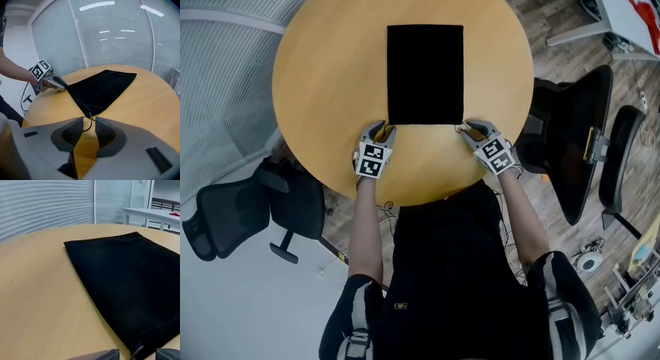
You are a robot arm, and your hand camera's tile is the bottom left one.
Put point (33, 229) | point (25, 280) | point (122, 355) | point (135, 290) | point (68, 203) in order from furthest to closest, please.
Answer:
point (68, 203) > point (33, 229) > point (25, 280) > point (135, 290) > point (122, 355)

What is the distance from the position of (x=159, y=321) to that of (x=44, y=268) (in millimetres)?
243

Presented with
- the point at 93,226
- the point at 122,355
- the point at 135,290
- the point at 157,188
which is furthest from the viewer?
the point at 157,188

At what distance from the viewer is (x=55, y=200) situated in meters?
0.784

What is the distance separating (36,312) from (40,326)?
0.027m

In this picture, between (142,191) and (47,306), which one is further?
(142,191)

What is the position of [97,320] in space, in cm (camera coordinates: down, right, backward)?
(5.9, 0.7, -14.5)

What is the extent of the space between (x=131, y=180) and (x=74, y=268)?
2.099 metres

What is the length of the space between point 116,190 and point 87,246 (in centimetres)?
141.2

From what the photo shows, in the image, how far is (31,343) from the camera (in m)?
0.131

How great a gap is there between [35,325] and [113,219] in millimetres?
1584

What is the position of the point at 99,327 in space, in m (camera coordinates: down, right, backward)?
(0.065, 0.008, -0.135)

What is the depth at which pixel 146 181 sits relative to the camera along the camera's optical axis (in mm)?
2474

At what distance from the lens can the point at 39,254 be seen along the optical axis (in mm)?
356

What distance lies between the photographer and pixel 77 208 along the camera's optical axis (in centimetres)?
96.9

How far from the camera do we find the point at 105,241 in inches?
14.39

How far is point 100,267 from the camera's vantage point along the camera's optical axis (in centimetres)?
24.5

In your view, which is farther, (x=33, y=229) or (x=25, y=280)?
(x=33, y=229)

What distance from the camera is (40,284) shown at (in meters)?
0.228

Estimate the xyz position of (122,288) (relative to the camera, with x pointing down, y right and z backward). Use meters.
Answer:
(0.027, 0.048, -0.184)

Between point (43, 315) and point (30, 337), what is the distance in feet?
0.111

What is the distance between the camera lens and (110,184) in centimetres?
124.2

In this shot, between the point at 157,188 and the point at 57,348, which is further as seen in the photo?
the point at 157,188
